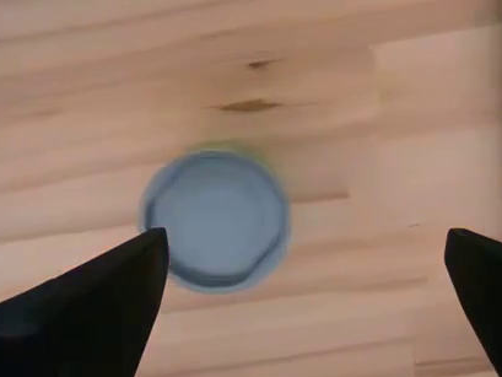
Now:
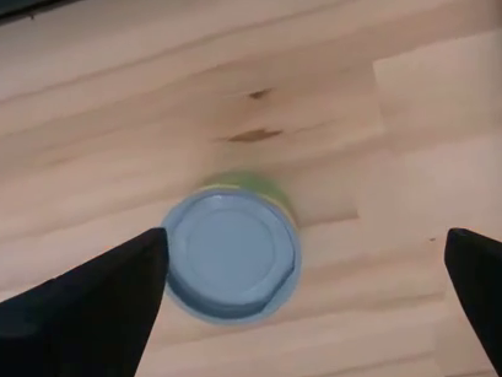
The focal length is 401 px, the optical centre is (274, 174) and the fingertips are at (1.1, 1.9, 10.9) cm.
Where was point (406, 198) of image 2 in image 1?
[395, 183]
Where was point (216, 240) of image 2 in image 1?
[205, 207]
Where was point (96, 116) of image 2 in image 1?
[87, 69]
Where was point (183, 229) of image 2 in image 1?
[172, 192]
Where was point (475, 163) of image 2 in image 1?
[462, 156]
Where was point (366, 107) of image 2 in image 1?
[364, 89]
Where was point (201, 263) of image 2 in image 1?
[188, 230]
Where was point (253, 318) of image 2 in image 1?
[234, 288]
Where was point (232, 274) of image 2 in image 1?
[218, 243]
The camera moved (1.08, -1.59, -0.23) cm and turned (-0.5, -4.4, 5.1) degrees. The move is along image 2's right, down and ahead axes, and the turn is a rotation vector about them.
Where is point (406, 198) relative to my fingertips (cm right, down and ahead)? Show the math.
In image 1: (395, 183)
Lens distortion: small
With the camera's turn undone = (395, 183) rotated by (0.5, 4.4, -5.1) degrees = (430, 167)
Disparity in y = 167 - 198 = -31 px
Pixels from centre = 167 - 174 = -7 px
Depth = (focal length * move down - pixels from centre * move ahead) / disparity = (401 * (-1.59) - (-7) * (-0.23)) / (-31) = (-637.59 - 1.61) / (-31) = -639.2 / (-31) = 20.6 cm
Right of the camera = (x - centre x) * depth / focal length = (406 - 274) * 20.6 / 401 = 6.8 cm
Down from the camera = (y - centre y) * depth / focal length = (198 - 174) * 20.6 / 401 = 1.2 cm
Offset = (right, down, depth) - fingertips = (6.8, 1.2, 20.6) - (1.1, 1.9, 10.9) = (5.7, -0.7, 9.7) cm
Between the fingers? no
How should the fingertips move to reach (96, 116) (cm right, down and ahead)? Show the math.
In image 1: (87, 69)
Lens distortion: small
With the camera's turn undone = (87, 69) rotated by (0.5, 4.4, -5.1) degrees = (115, 84)
Disparity in y = 84 - 116 = -32 px
Pixels from centre = 84 - 174 = -90 px
Depth = (focal length * move down - pixels from centre * move ahead) / disparity = (401 * (-1.59) - (-90) * (-0.23)) / (-32) = (-637.59 - 20.7) / (-32) = -658.29 / (-32) = 20.6 cm
Right of the camera = (x - centre x) * depth / focal length = (96 - 274) * 20.6 / 401 = -9.1 cm
Down from the camera = (y - centre y) * depth / focal length = (116 - 174) * 20.6 / 401 = -3.0 cm
Offset = (right, down, depth) - fingertips = (-9.1, -3.0, 20.6) - (1.1, 1.9, 10.9) = (-10.2, -4.9, 9.7) cm
Between the fingers? no
